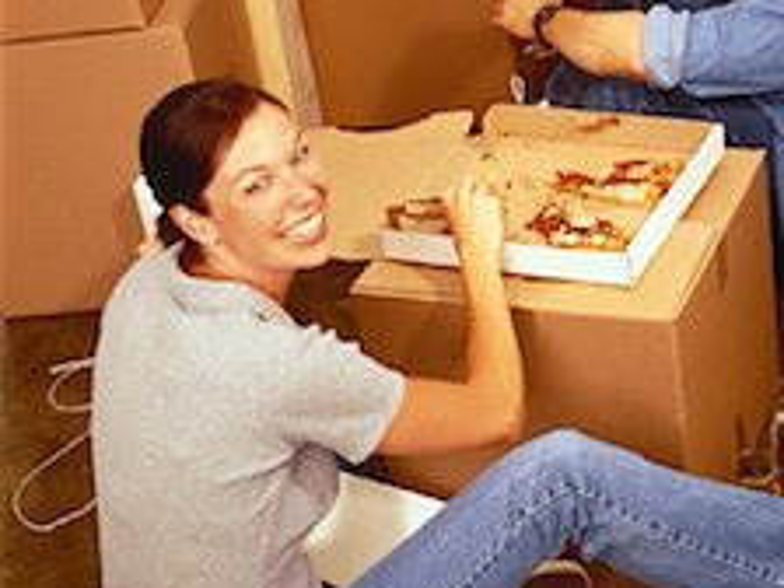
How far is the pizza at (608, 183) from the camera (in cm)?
205.5
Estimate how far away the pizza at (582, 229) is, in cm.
193.6
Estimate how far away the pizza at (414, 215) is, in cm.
202.5
